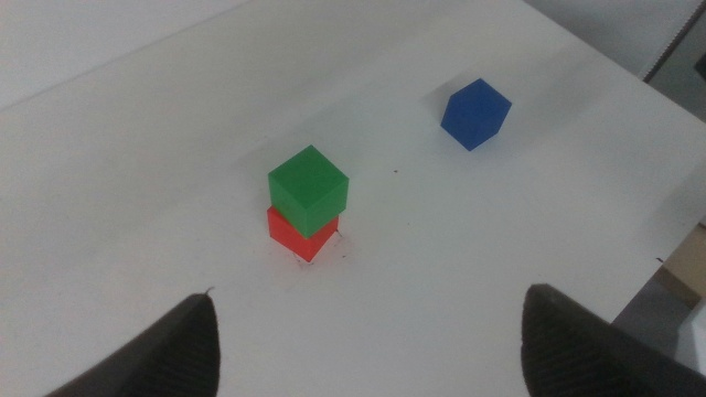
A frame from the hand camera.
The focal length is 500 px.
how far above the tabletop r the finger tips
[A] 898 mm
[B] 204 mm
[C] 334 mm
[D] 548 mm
C
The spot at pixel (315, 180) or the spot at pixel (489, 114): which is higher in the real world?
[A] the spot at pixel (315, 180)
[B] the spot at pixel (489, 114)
A
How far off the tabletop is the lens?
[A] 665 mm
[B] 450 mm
B
